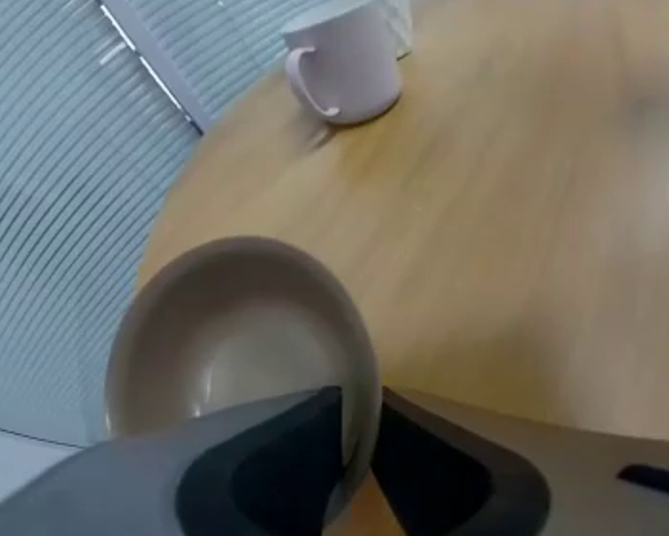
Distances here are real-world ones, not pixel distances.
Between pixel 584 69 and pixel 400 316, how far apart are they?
0.281 metres

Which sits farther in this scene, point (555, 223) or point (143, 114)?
point (143, 114)

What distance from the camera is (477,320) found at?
11.9cm

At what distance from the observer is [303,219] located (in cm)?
19.4

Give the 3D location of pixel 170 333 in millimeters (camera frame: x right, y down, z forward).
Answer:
(-77, 31, 125)

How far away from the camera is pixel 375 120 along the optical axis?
22.7 centimetres

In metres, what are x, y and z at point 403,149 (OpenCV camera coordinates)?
(0.050, -0.086, 0.194)

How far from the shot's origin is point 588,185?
12.6cm

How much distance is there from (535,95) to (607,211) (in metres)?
0.125

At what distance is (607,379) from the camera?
0.276ft

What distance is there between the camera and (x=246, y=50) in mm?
497

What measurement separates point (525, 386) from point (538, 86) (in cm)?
23.4

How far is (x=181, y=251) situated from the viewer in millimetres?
234

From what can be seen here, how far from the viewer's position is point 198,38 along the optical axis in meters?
0.433

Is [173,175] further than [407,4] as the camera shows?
Yes

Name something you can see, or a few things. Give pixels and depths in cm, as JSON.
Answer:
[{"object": "white mug", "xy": [348, 57], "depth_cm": 18.0}]

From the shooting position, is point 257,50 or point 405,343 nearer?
point 405,343

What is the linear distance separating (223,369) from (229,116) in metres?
0.375
